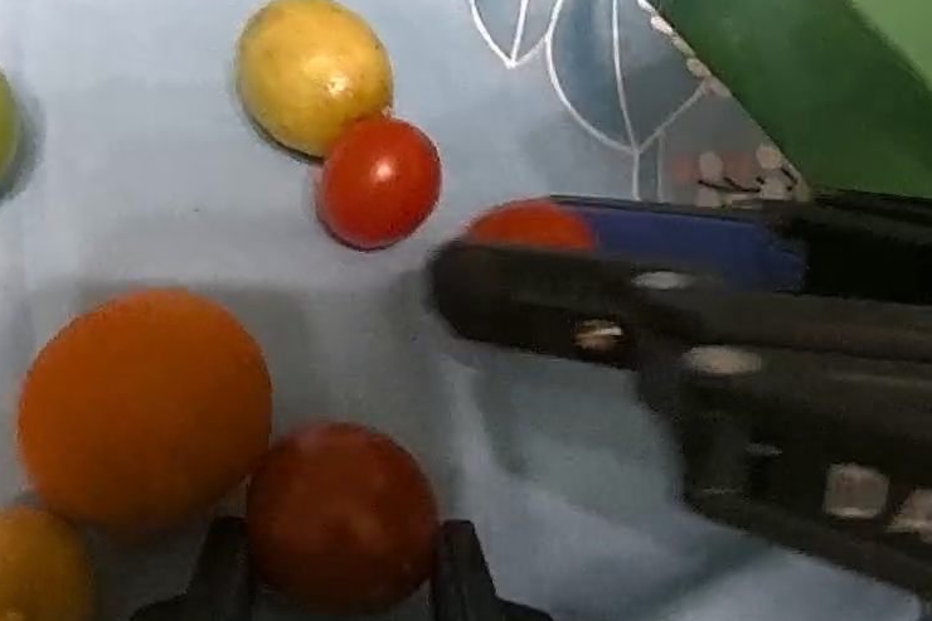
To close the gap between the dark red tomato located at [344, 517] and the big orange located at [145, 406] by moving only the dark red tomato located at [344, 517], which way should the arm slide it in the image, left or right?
left

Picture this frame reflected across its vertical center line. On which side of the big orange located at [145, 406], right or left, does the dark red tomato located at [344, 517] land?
left

